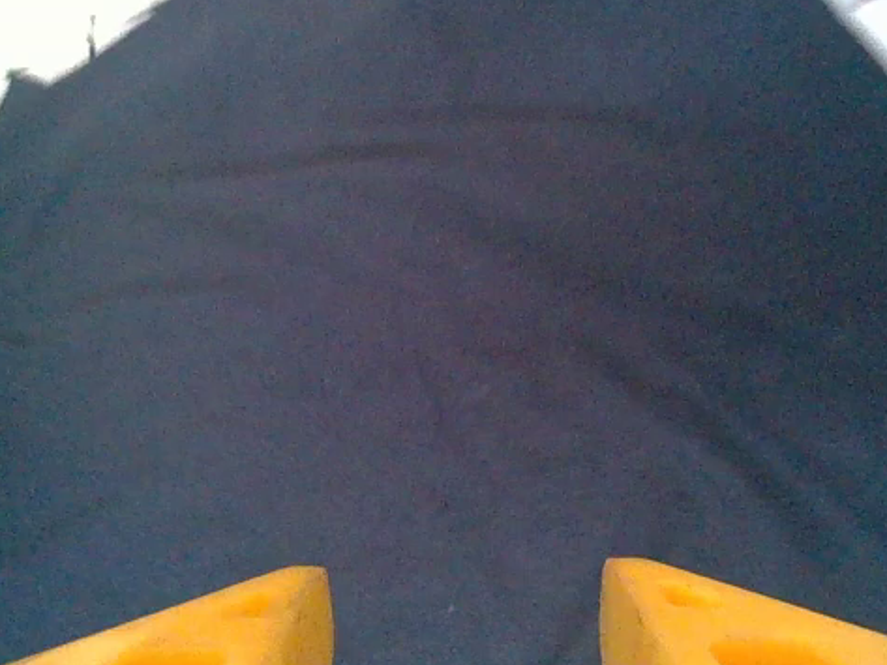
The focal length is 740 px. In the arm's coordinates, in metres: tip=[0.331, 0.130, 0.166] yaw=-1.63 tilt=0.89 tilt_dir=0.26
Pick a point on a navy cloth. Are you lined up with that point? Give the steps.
Navy cloth: pixel (492, 246)
Going straight down, the gripper lands at: (647, 606)
Offset right in the picture ≈ -0.044 m
Offset up in the picture ≈ 0.131 m
Picture right, in the arm's axes = (cos(yaw), sin(yaw)) = (cos(-1.63), sin(-1.63)) = (-0.059, -0.998)
Picture up, in the arm's axes = (-sin(yaw), cos(yaw)) = (0.998, -0.059)
Move = offset right * picture right + offset up * picture up = -0.044 * (-0.059, -0.998) + 0.131 * (0.998, -0.059) = (0.133, 0.036) m
New position = tip + move = (0.331, 0.130) + (0.133, 0.036) = (0.464, 0.166) m
Distance to move = sqrt(0.133^2 + 0.036^2) = 0.138 m
Lined up (within 0.02 m)? 0.138 >= 0.02, so no
